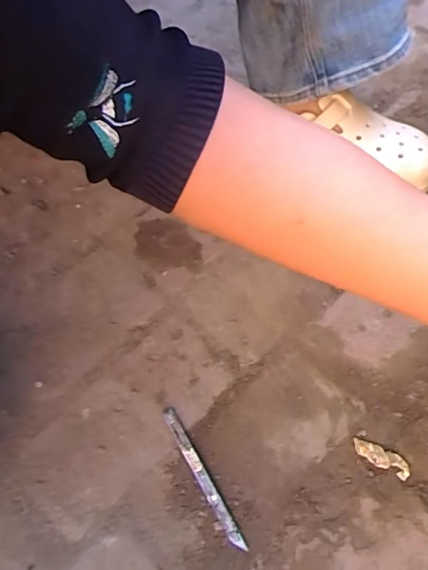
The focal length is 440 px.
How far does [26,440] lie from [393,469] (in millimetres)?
366

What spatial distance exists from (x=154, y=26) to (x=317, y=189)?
11.1 centimetres

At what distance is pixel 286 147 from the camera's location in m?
0.207

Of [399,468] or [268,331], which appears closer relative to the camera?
[399,468]

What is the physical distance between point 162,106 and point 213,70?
3.8cm

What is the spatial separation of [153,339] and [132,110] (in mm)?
324

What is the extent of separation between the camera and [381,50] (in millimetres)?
435

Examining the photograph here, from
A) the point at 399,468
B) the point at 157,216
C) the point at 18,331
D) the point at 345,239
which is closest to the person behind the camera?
the point at 345,239

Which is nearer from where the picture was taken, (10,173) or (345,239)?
(345,239)

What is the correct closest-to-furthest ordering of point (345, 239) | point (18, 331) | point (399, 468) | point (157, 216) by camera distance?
point (345, 239) → point (399, 468) → point (18, 331) → point (157, 216)

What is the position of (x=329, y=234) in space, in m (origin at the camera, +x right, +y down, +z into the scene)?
(0.052, -0.023, 0.198)

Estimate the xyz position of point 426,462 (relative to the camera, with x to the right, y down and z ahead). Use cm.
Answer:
(19.9, 16.6, 41.1)

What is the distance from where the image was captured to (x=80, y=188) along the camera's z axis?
0.591 m

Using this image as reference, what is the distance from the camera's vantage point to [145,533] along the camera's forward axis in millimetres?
401

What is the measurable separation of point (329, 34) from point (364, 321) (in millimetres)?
296

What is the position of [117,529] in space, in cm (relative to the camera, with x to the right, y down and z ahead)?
(-8.8, 22.5, 40.2)

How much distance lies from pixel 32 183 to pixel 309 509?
1.711 ft

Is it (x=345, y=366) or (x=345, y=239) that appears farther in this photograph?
(x=345, y=366)

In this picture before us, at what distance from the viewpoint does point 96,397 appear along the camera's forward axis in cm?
46.0

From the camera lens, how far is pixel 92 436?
1.461ft

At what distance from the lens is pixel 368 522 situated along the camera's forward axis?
389 mm

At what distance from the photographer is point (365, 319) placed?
1.591 ft

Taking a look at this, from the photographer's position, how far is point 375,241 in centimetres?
19.2
